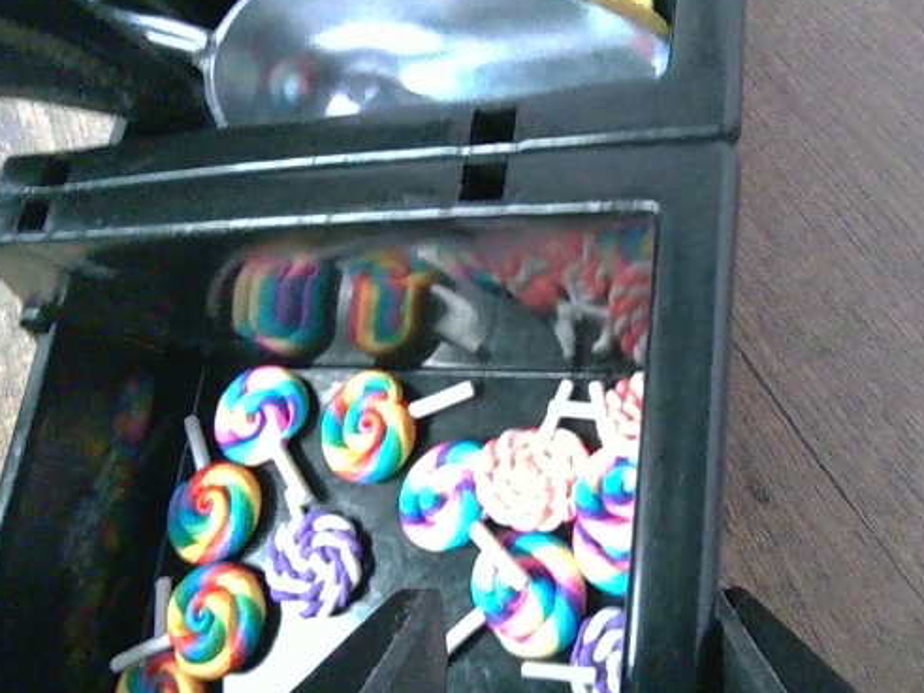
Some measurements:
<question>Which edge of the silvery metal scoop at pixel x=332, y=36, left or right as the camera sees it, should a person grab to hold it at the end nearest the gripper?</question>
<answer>Right.</answer>
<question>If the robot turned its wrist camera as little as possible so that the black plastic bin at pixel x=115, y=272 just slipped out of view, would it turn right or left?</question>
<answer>Right.</answer>
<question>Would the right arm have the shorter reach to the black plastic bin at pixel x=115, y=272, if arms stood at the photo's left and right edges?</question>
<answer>No.</answer>
